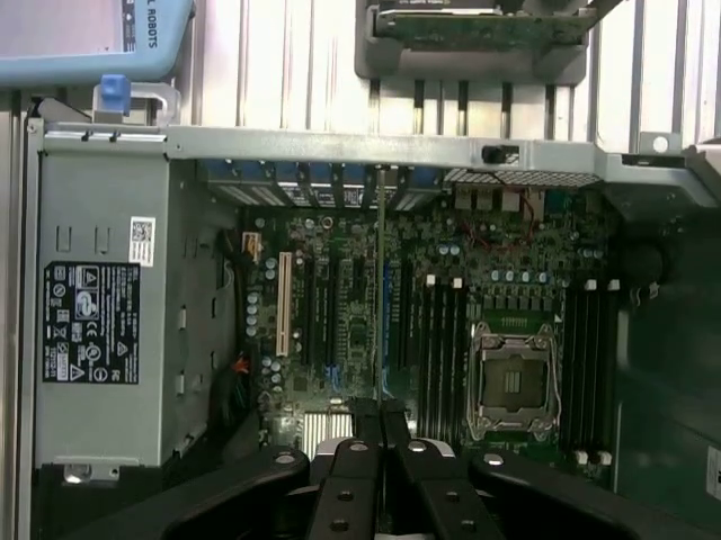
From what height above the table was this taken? 39.5 centimeters
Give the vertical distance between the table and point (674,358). 8.9 centimeters
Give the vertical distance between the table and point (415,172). 13.1 centimeters
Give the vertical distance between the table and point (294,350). 1.6 centimeters
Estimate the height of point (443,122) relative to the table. 0.0 centimeters
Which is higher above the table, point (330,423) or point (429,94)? point (330,423)
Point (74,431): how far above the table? 16.0 centimeters
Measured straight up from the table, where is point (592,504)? 31.4 centimeters
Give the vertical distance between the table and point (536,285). 1.9 centimeters
